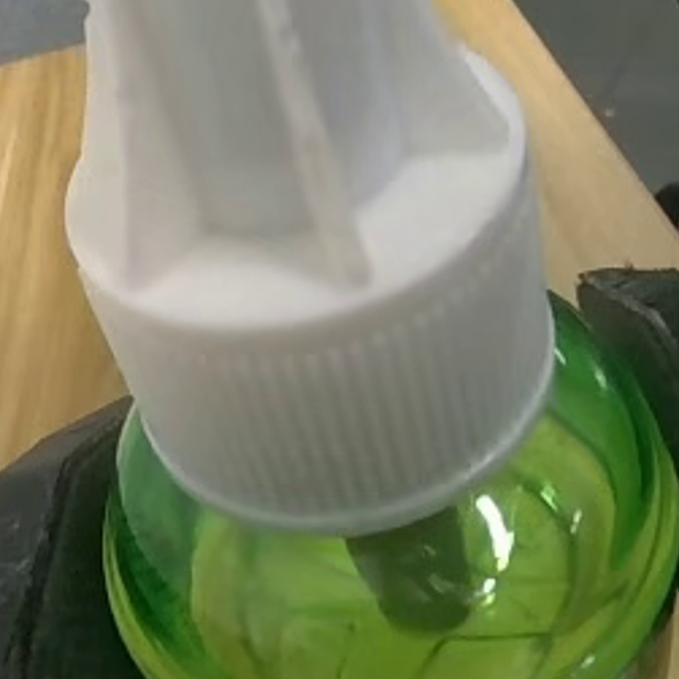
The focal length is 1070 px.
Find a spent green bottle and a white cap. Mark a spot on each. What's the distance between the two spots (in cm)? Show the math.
Spent green bottle: pixel (390, 520), depth ≈ 6.5 cm
White cap: pixel (301, 215), depth ≈ 5.9 cm
Difference across the image ≈ 1.9 cm
Depth difference = 6.5 - 5.9 = 0.6 cm
Straight-line distance = √(difference across the image² + depth difference²) = √(1.9² + 0.6²) = 2.0 cm
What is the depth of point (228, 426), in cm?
6.3
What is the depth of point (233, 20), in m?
0.057
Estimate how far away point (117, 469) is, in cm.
7.6
